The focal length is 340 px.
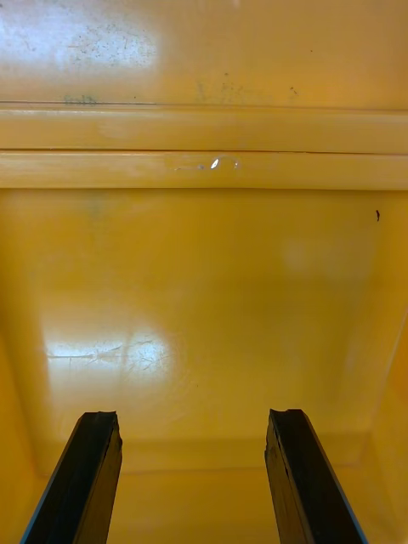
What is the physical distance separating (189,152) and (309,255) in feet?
0.42

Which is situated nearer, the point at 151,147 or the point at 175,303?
the point at 151,147

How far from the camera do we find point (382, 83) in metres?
0.19

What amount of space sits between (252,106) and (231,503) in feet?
1.05

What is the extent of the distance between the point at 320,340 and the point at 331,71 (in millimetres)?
184

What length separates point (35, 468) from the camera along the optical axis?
11.74 inches

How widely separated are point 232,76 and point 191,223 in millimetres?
87

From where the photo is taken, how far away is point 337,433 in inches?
11.84

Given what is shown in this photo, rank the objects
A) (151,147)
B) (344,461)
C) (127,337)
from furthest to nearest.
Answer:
1. (344,461)
2. (127,337)
3. (151,147)

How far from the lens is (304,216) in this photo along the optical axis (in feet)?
0.72

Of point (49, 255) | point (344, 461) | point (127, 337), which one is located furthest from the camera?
point (344, 461)

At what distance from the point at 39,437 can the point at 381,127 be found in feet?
1.08

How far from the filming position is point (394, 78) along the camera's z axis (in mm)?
188

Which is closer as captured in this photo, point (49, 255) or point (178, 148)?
point (178, 148)

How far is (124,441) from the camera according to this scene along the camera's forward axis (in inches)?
11.43

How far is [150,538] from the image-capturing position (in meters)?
0.27

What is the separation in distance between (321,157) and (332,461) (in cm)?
30.1

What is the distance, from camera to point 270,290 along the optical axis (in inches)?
9.39

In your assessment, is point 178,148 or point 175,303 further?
point 175,303

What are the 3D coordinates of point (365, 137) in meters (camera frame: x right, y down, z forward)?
(0.070, -0.052, 0.137)

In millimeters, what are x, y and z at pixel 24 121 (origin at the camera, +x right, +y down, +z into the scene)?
(-67, -56, 130)

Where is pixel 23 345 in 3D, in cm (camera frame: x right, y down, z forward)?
(-12.9, 6.1, 24.7)

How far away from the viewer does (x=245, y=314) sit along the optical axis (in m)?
0.24
